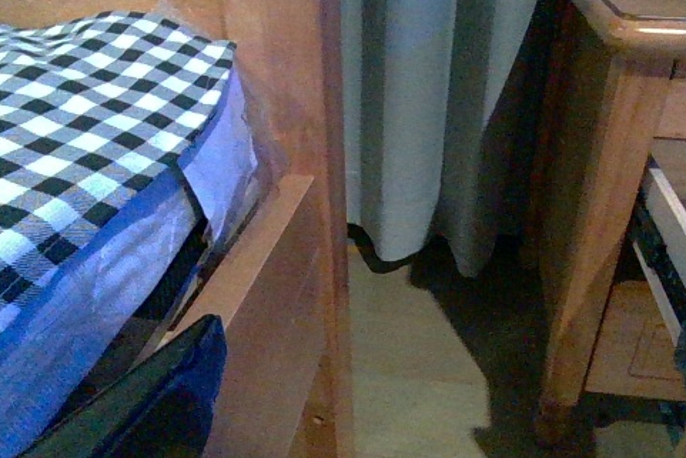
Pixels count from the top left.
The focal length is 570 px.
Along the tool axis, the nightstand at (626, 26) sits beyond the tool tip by 32.6 cm.
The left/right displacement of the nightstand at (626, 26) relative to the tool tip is 14.9 cm right.
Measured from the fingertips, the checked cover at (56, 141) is 20.9 cm away.
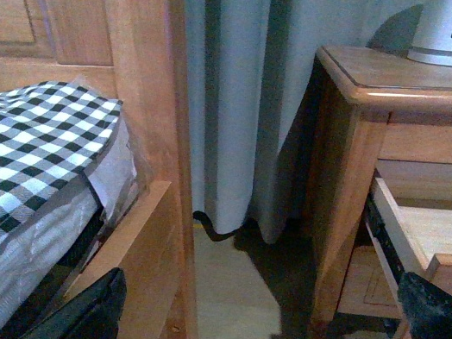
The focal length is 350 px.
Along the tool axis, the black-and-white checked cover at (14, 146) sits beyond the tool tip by 16.1 cm.
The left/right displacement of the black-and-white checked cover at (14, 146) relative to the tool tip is 16.5 cm left.
